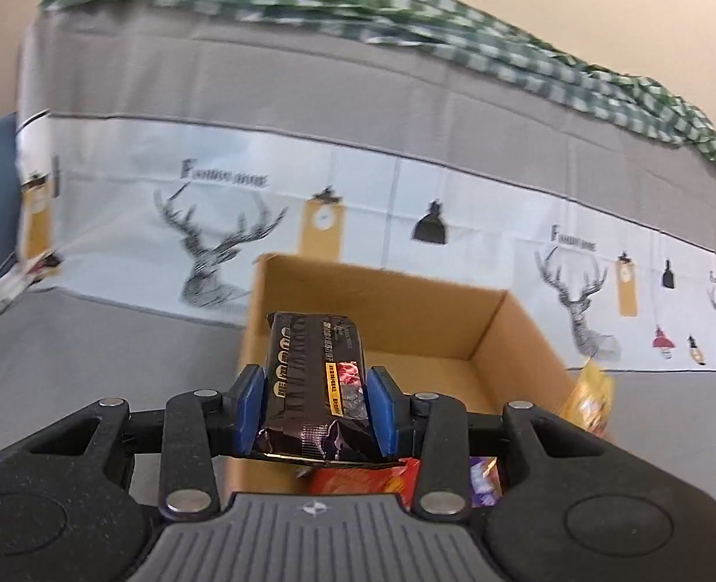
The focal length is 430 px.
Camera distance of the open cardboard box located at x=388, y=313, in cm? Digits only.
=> 46.9
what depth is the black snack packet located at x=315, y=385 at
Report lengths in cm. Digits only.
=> 13.9
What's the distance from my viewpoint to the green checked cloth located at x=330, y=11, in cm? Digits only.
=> 53.2
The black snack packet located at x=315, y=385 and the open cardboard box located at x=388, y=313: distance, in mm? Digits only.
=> 333
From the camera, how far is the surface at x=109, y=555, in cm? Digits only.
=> 4.3
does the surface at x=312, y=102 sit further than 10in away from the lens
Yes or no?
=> Yes.
